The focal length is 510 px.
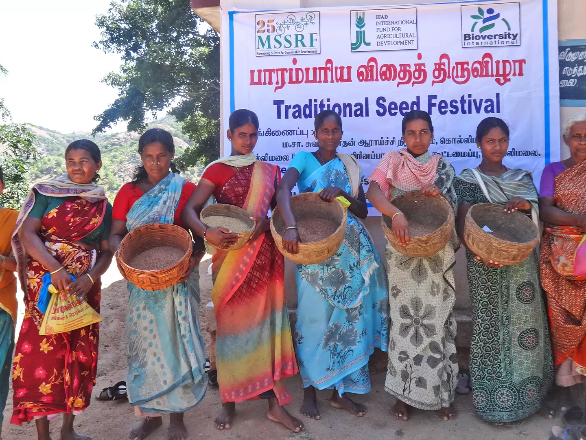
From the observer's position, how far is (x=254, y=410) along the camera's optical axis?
3.37m

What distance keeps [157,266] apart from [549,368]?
245cm

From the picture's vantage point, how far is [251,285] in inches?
124

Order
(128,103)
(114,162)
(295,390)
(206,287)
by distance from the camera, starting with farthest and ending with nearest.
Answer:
(114,162) → (128,103) → (206,287) → (295,390)

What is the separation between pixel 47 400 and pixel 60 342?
32 cm

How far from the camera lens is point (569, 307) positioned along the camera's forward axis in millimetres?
3043

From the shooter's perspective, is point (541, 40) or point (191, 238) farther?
point (541, 40)

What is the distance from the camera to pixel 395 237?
274 centimetres

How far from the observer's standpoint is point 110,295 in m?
6.23

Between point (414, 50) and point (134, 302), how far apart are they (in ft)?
9.49

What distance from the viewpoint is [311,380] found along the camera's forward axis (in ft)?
10.6

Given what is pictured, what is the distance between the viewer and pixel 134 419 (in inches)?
132

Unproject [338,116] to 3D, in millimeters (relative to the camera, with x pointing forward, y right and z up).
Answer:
(3230, 287, 659)

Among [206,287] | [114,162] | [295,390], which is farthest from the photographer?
[114,162]

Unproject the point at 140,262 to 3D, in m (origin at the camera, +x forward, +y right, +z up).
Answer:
(2.75, -0.84, -0.23)

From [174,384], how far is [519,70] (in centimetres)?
345

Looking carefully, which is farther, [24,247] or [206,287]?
[206,287]

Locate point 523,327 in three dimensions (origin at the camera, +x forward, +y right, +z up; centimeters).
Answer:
(305, 137, -64)

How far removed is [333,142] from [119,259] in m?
1.50

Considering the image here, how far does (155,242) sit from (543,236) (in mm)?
2334

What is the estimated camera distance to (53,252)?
111 inches

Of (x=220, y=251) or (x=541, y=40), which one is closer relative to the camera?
(x=220, y=251)

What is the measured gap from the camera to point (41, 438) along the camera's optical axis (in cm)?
290
